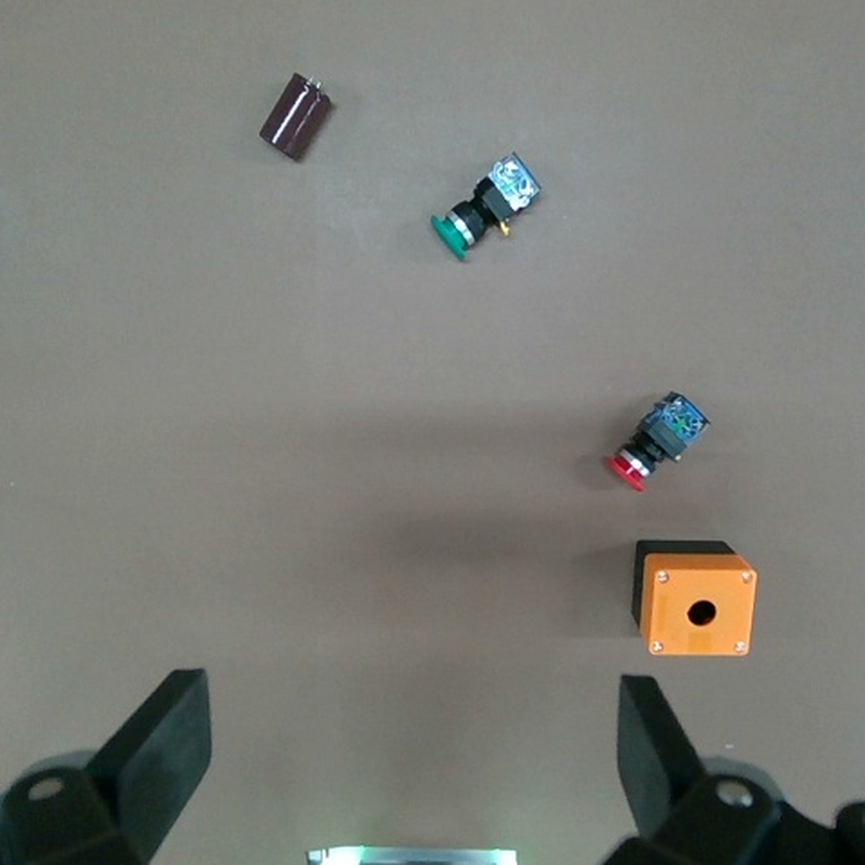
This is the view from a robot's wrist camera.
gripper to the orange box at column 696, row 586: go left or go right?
right

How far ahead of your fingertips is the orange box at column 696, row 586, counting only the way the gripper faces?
34.9 centimeters

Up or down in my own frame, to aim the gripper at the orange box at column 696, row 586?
down

